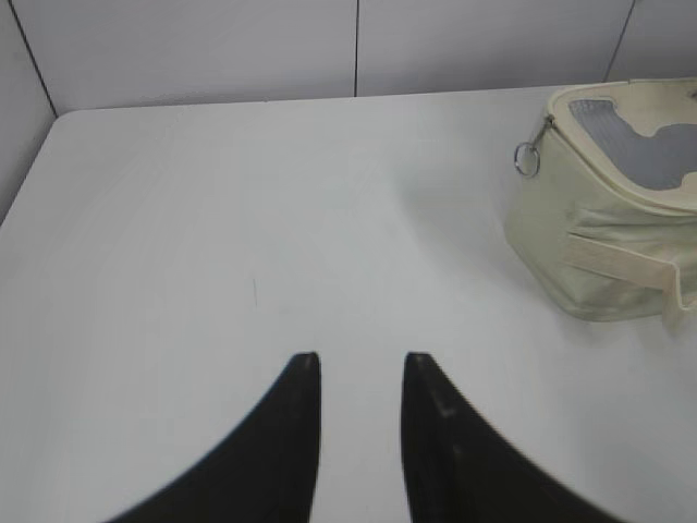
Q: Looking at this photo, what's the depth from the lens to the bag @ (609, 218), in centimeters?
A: ~36.6 cm
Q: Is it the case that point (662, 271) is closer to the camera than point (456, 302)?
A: yes
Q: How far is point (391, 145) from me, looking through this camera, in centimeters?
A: ~62.6 cm
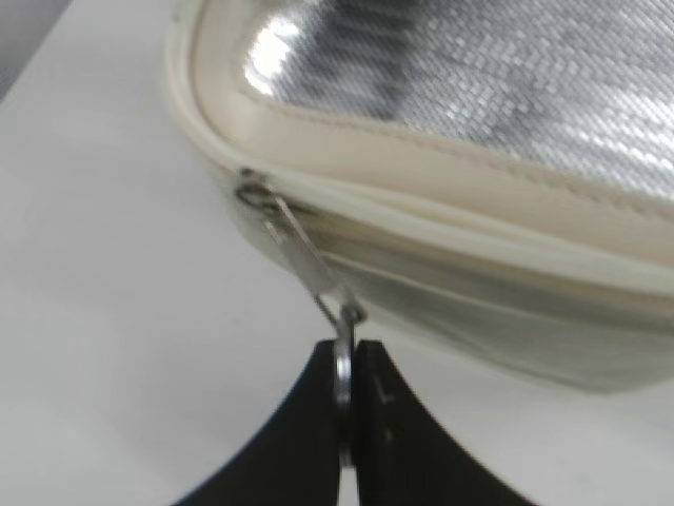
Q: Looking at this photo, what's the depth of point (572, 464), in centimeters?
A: ~18.3 cm
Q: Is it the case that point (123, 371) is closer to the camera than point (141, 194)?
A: yes
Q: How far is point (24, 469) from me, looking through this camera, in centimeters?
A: ~23.2 cm
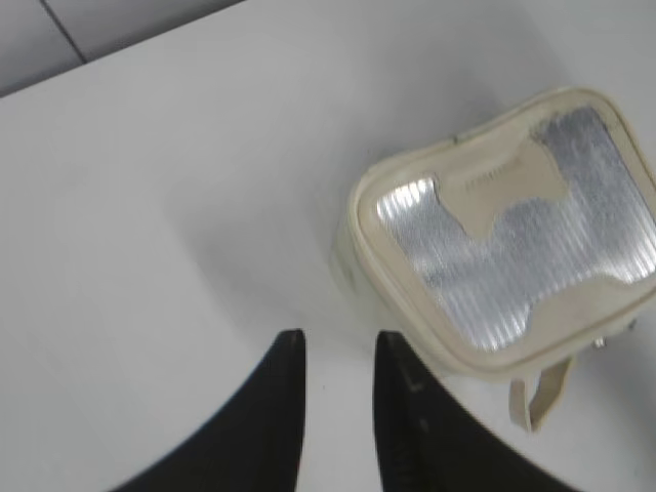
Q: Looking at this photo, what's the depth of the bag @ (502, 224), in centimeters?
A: ~28.6 cm
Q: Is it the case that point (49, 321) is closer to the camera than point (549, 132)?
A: no
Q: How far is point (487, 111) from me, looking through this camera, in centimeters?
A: ~46.5 cm
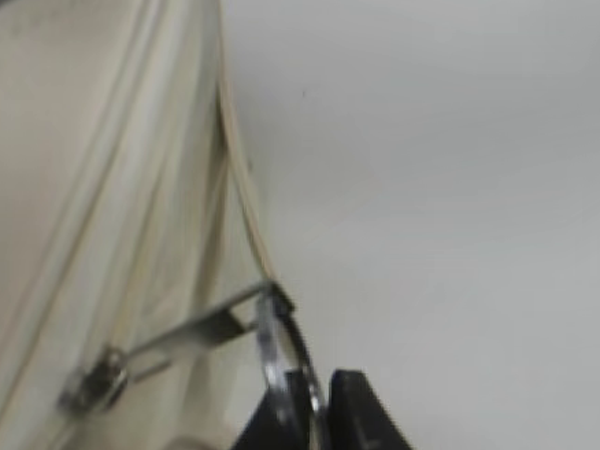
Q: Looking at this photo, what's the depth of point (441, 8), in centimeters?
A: ~26.7 cm
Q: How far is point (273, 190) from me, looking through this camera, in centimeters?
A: ~24.4 cm
